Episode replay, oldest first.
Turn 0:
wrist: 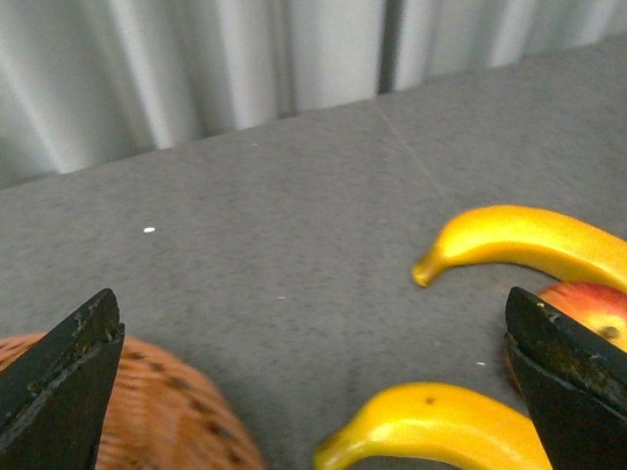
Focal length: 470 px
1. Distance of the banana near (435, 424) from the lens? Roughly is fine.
approximately 24 cm
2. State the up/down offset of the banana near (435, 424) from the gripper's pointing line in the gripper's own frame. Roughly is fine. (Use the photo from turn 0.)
down 15 cm
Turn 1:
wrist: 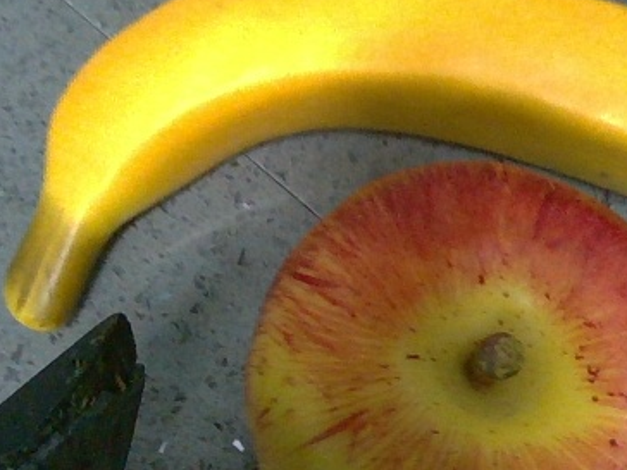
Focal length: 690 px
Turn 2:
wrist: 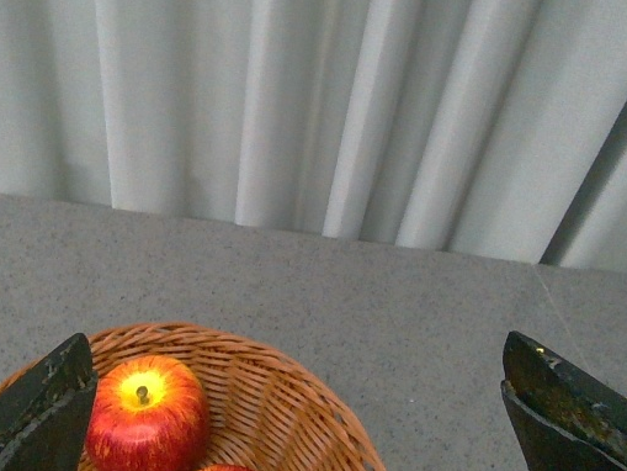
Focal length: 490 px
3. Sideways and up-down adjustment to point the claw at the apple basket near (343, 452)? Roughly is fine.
right 5 cm, down 17 cm
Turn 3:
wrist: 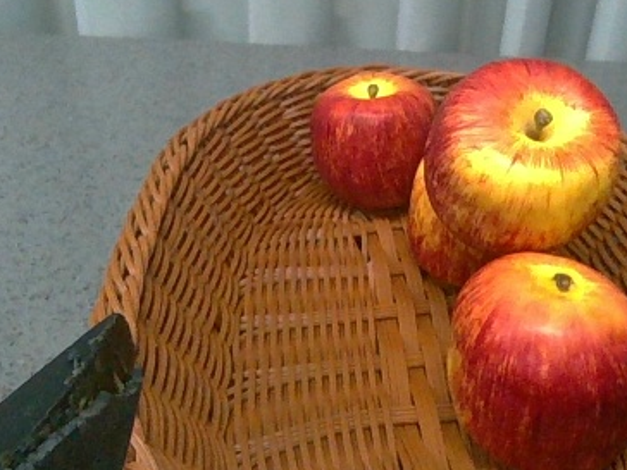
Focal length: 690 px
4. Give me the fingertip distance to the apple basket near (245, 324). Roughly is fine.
approximately 21 cm
